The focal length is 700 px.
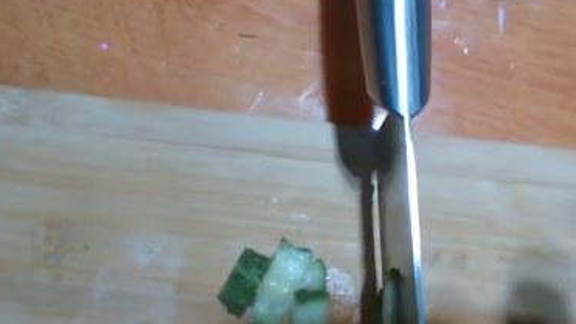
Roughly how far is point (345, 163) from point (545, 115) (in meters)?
0.09

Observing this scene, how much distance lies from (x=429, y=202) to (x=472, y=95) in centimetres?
5.6

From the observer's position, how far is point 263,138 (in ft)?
0.97

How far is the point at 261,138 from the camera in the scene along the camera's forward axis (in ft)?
0.97

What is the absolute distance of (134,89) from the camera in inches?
12.48

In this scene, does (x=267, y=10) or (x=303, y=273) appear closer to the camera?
(x=303, y=273)

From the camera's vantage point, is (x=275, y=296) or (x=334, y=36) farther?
(x=334, y=36)

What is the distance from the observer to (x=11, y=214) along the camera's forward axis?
0.30m

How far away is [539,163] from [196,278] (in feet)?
0.49

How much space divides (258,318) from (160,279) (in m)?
0.04

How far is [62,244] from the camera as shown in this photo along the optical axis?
0.29 metres

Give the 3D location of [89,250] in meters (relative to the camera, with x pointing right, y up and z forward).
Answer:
(-0.083, -0.037, 0.293)

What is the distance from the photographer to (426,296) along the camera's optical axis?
0.941ft

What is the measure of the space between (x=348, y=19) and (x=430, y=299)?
5.08 inches

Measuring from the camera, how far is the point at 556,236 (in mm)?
288

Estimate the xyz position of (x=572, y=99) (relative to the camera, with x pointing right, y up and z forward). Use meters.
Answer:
(0.125, 0.027, 0.311)

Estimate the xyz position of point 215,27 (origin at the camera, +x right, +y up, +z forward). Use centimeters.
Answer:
(-3.3, 6.1, 31.9)

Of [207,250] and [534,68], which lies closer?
[207,250]

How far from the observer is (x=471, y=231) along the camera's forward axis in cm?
28.9

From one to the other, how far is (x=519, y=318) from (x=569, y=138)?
3.28 inches

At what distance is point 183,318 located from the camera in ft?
0.95
